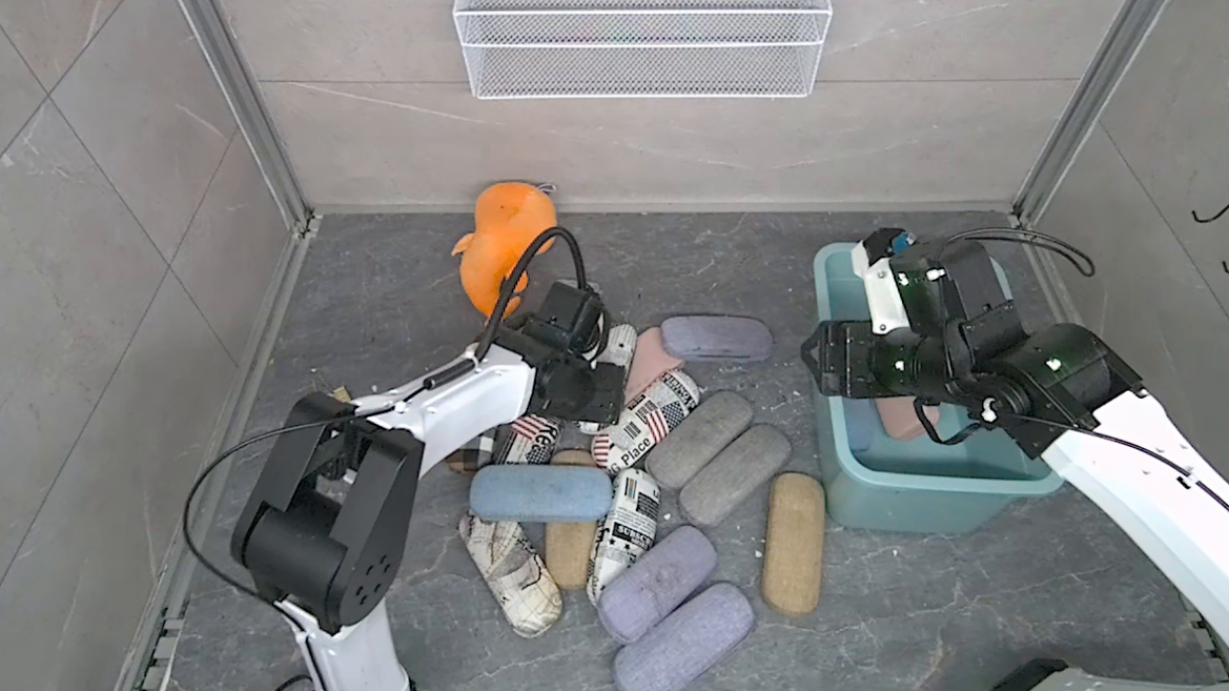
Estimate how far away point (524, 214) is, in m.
1.112
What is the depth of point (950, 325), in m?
0.557
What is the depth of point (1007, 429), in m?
0.504
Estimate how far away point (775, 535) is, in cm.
86.4
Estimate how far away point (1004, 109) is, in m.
1.131
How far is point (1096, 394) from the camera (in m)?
0.486
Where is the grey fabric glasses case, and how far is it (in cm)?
(746, 465), 91.6 cm
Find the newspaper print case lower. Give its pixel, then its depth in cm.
(632, 526), 85.9 cm
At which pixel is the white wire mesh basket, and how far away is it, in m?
(527, 35), 0.901 m
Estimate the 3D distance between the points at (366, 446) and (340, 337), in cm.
59.8
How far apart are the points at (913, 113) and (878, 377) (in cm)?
61.0
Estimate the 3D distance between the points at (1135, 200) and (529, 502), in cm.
88.8
